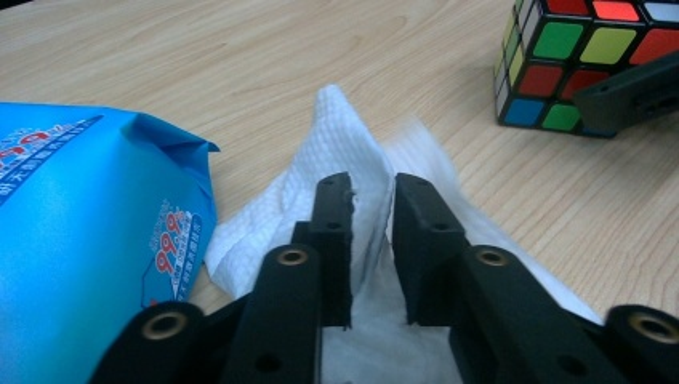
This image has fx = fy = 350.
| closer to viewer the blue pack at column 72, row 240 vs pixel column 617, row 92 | the blue pack at column 72, row 240 |
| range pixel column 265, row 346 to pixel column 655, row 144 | 0.206 m |
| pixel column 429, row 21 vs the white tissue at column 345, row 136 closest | the white tissue at column 345, row 136 |
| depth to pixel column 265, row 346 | 0.050 m |
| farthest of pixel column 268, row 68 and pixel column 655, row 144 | pixel column 268, row 68 |
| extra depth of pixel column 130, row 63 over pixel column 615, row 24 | 0.106 m |
